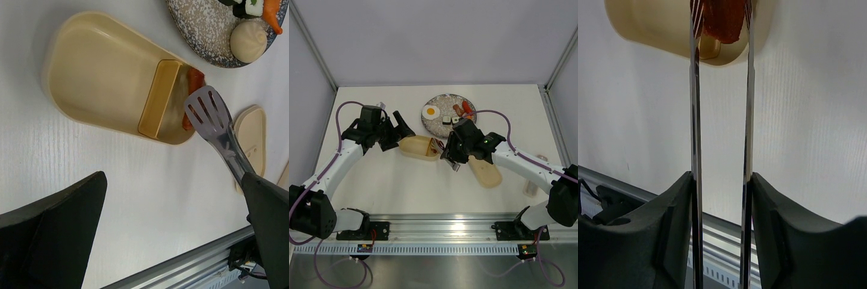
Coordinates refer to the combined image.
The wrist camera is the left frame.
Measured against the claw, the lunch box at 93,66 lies left.
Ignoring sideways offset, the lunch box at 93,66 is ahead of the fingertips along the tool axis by 14.3 centimetres.
